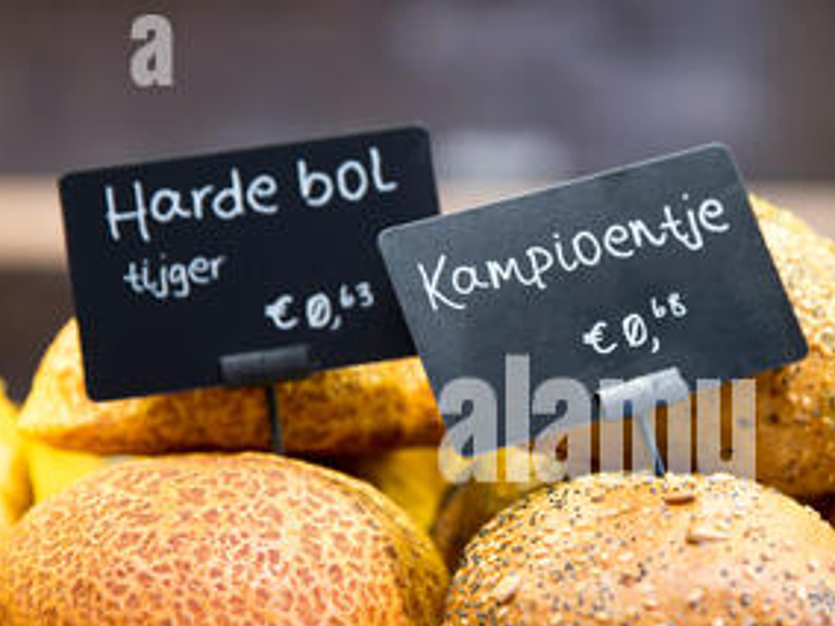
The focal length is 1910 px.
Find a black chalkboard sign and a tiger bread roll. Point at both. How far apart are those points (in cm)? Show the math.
Black chalkboard sign: at (592, 292), depth ~ 44.7 cm
Tiger bread roll: at (216, 583), depth ~ 41.4 cm
Offset across the image ~ 10.5 cm
Depth offset = 44.7 - 41.4 = 3.3 cm
Straight-line distance = sqrt(offset across the image**2 + depth offset**2) = sqrt(10.5**2 + 3.3**2) = 11.0 cm
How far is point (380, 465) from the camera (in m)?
0.516
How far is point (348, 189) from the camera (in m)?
0.464
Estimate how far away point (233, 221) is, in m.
0.462
